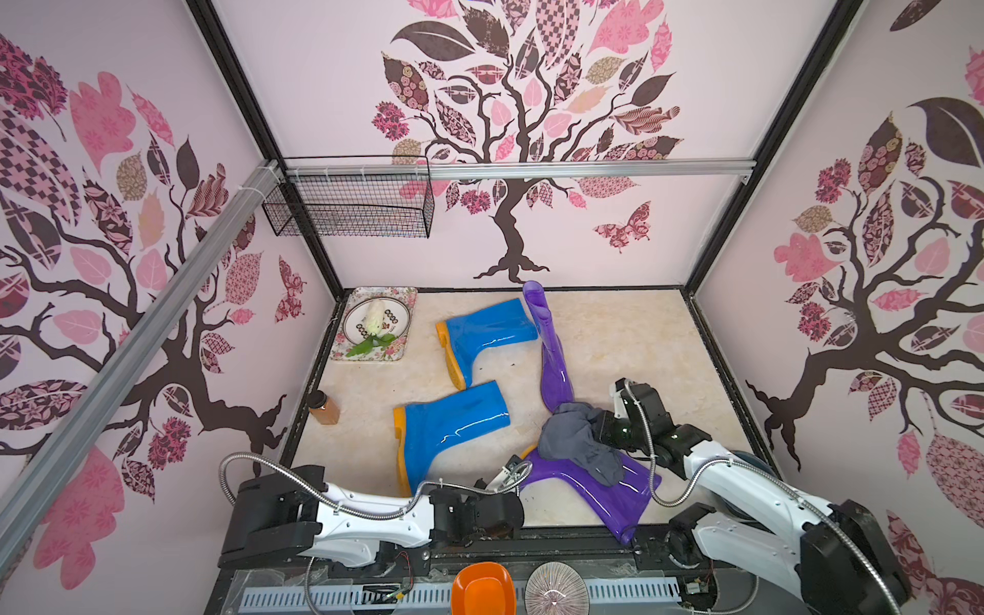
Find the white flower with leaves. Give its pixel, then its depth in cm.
(374, 312), 110.8 cm
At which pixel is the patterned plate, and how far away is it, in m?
(396, 318), 1.142 m
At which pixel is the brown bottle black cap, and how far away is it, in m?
(325, 410), 0.876 m
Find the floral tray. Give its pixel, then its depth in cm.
(344, 345), 108.6 cm
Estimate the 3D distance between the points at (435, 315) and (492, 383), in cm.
31.8
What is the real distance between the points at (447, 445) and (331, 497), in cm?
42.8
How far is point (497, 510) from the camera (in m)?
0.589
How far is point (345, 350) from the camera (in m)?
1.073
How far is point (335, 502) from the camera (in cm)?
46.2
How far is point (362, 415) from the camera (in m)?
0.953
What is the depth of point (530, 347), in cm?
108.2
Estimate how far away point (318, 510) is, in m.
0.446
